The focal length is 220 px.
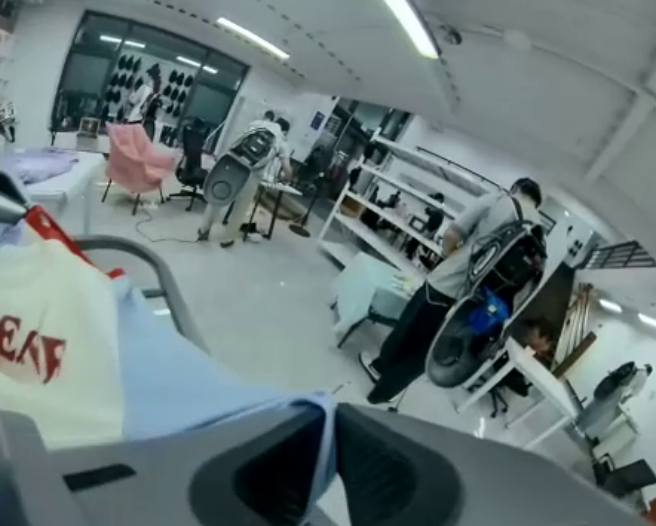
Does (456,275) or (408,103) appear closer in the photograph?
(456,275)

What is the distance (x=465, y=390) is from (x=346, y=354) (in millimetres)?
1527

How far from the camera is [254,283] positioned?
2.051 m

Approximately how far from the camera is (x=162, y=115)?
3639 mm

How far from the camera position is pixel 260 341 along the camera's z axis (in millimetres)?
1476

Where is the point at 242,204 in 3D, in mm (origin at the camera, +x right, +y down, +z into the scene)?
(-938, -659, 2400)

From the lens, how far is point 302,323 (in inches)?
72.86

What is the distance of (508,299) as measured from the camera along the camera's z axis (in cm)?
95.8

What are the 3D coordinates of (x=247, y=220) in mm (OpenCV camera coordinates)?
(-1194, -640, 3243)

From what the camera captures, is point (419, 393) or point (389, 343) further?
point (419, 393)

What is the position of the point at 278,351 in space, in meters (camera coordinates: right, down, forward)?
(-0.353, 0.609, 1.464)

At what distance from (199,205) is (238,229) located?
1.042m

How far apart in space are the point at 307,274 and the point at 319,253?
86.8 cm

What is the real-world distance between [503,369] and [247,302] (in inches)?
87.51

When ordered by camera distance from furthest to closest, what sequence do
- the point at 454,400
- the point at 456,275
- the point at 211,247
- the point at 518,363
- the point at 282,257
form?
the point at 282,257, the point at 211,247, the point at 454,400, the point at 518,363, the point at 456,275

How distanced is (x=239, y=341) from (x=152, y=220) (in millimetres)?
1846

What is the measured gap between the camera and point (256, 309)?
1742 mm

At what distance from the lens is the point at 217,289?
1.739 m

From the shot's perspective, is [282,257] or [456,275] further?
[282,257]

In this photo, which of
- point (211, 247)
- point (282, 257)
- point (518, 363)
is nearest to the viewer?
point (518, 363)

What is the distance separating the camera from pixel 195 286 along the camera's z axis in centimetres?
164.6

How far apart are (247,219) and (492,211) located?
310.6cm

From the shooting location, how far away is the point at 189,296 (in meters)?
1.519
